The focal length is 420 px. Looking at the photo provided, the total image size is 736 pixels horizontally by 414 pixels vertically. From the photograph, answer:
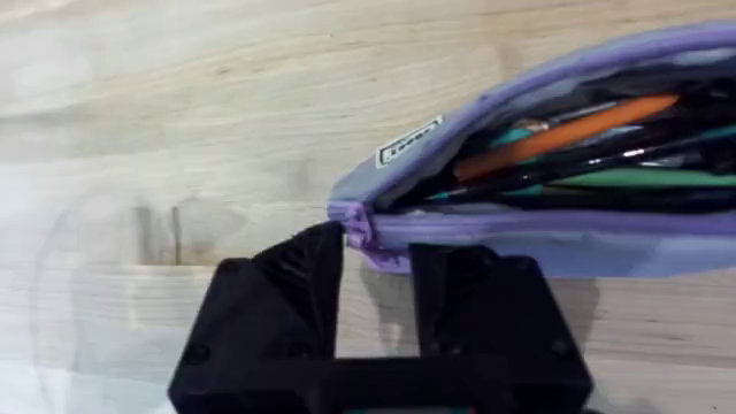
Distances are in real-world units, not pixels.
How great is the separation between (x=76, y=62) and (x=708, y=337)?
497 mm

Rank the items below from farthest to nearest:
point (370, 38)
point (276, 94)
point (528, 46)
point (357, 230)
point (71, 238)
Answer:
point (71, 238)
point (276, 94)
point (370, 38)
point (528, 46)
point (357, 230)

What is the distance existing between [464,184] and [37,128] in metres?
0.39

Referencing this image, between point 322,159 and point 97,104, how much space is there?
0.22 metres

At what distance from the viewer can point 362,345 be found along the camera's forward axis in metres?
0.27

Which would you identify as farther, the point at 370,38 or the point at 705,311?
the point at 370,38

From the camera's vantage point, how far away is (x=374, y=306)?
0.27 meters

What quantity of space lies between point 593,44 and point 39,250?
18.21 inches

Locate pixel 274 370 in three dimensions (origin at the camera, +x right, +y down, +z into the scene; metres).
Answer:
(-0.023, 0.041, 0.100)

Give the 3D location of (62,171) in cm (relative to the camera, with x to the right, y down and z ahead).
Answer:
(-27.3, -2.6, 36.9)

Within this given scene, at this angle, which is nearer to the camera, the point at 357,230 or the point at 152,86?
the point at 357,230

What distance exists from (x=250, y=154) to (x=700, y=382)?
0.30 m

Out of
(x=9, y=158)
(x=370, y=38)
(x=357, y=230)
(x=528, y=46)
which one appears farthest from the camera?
(x=9, y=158)

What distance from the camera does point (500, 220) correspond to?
0.664 ft

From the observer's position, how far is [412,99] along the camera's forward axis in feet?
0.89

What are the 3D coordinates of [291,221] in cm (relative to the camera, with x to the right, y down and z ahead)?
(-5.7, 1.4, 29.4)

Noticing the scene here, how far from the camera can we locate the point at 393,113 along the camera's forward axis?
27.4cm

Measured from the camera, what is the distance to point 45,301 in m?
0.37

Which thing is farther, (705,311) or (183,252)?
(183,252)

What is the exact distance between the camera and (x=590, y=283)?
0.764ft

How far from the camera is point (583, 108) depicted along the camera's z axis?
8.45 inches

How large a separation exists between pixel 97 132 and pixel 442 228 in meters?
0.32

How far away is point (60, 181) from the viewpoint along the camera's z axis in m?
0.37
